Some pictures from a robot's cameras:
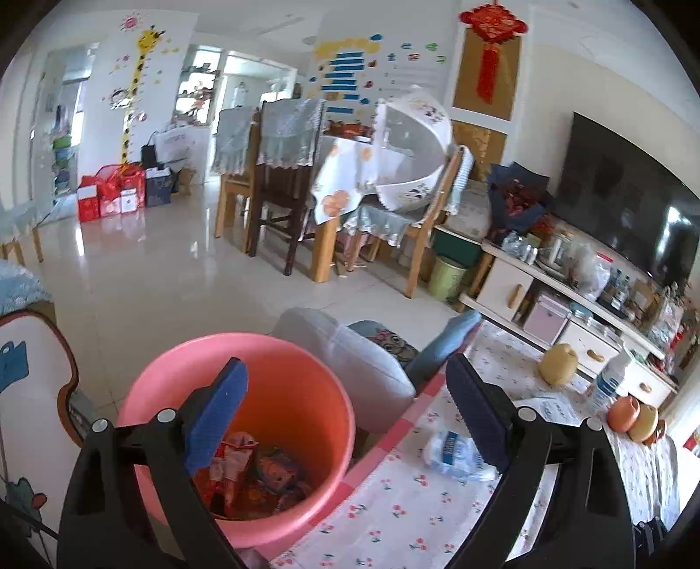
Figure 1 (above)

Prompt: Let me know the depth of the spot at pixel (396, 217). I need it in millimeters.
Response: I'd say 1383 mm.

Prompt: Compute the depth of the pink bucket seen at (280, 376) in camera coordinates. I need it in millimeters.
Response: Looks like 284 mm.

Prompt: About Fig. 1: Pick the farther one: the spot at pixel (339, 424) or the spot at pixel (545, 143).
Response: It's the spot at pixel (545, 143).

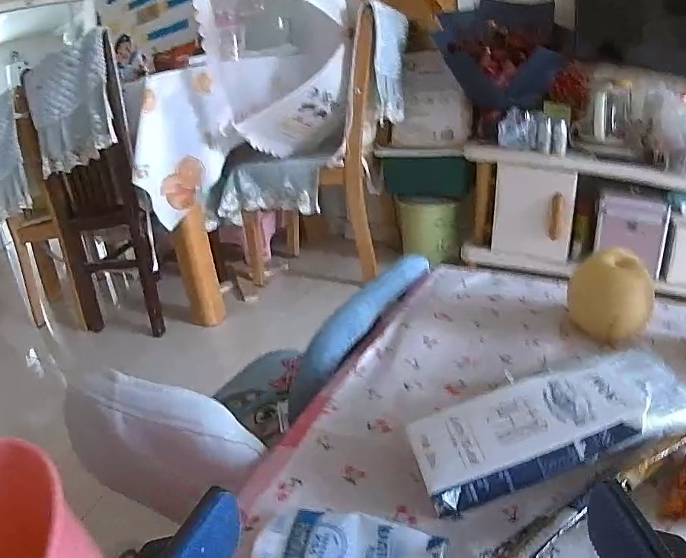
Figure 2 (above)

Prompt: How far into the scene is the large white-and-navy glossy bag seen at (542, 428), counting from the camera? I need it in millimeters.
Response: Looks like 222 mm.

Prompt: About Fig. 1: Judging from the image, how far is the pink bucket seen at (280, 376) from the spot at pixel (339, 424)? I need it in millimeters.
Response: Close to 94 mm.

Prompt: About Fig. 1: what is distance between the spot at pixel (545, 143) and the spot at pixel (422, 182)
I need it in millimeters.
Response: The distance is about 915 mm.

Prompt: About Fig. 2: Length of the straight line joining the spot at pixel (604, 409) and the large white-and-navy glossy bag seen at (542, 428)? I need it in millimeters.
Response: Around 39 mm.

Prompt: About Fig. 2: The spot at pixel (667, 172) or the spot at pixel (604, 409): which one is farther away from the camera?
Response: The spot at pixel (667, 172) is farther.

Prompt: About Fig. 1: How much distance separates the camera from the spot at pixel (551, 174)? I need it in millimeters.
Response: The depth is 1158 mm.

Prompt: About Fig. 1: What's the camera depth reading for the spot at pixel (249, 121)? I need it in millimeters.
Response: The depth is 1211 mm.

